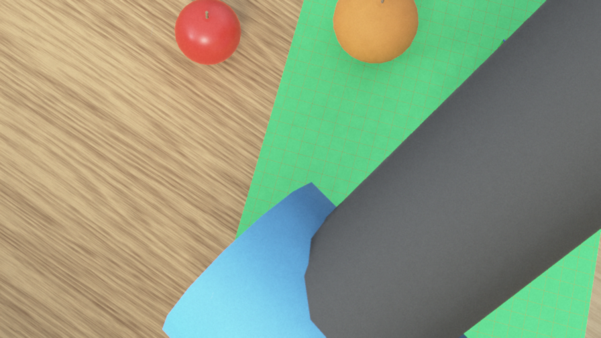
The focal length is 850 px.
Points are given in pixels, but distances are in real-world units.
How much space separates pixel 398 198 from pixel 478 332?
1.755 ft

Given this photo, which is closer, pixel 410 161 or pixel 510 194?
pixel 510 194

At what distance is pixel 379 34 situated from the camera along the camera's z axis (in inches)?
29.46

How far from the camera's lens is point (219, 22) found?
0.75 m

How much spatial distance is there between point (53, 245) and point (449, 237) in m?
0.57

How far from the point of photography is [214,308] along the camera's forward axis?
26.5 cm

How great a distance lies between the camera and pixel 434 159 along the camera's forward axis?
0.763 ft

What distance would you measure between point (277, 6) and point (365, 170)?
183 millimetres

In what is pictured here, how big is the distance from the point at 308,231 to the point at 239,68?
544 millimetres

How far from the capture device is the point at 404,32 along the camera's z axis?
755mm

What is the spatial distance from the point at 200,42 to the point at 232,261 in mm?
513

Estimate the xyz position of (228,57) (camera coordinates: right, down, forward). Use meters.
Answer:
(-0.066, -0.102, 0.778)

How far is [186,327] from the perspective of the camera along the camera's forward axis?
0.27 m

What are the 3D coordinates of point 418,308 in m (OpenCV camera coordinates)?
(0.034, 0.040, 0.244)

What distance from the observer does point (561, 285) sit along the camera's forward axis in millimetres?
760

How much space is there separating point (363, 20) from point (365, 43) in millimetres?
21

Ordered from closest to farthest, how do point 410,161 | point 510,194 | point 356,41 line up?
1. point 510,194
2. point 410,161
3. point 356,41

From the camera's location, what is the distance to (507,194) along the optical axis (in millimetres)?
220

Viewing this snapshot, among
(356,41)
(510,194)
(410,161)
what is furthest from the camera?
(356,41)

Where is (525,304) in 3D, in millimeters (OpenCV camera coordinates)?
(198, 119, 752)

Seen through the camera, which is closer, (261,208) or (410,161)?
(410,161)

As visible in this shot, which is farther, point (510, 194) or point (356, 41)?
point (356, 41)

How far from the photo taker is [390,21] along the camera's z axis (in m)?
0.75
